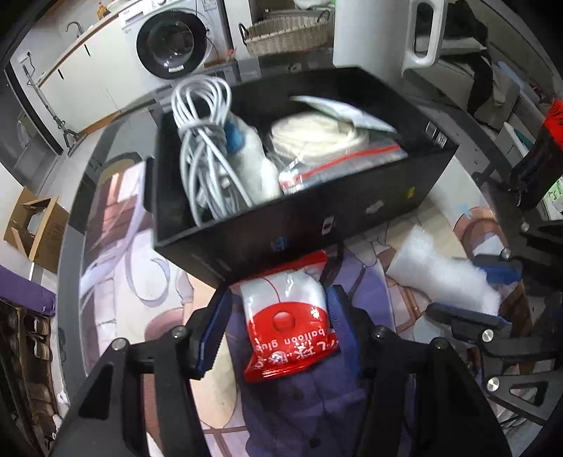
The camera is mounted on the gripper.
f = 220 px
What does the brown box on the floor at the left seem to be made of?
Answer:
It seems to be made of cardboard.
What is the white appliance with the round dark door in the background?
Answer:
A washing machine
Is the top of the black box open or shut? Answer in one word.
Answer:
Open
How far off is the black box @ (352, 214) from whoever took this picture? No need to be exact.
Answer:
~12 cm
